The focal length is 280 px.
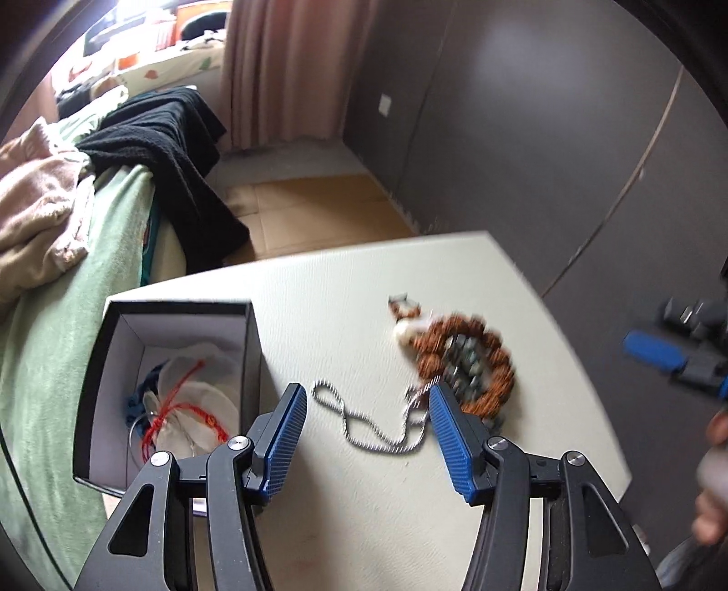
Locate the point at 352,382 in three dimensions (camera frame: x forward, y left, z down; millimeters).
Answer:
(194, 9, 46)

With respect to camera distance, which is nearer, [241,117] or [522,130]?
[522,130]

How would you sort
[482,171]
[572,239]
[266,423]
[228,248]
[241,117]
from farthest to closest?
[241,117] → [228,248] → [482,171] → [572,239] → [266,423]

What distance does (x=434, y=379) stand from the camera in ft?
0.61

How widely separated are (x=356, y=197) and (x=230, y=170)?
64.7 cm

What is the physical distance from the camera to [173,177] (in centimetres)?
42.4

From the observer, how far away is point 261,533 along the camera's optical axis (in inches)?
4.82

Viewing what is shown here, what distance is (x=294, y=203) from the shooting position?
3.327 ft

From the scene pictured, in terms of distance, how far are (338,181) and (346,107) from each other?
0.55 meters

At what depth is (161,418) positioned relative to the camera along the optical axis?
4.90 inches

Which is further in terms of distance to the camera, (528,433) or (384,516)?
(528,433)

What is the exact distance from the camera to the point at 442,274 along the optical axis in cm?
27.2

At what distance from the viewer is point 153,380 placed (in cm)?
13.8

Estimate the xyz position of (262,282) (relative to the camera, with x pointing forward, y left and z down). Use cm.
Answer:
(22.6, 8.8, -2.9)

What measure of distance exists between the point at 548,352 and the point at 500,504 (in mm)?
245

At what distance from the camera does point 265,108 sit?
1.03 m

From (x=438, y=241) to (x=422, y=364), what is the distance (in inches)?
6.60

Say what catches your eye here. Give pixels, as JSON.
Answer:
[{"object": "thin silver chain", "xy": [364, 425]}, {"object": "black box", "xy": [253, 346]}]
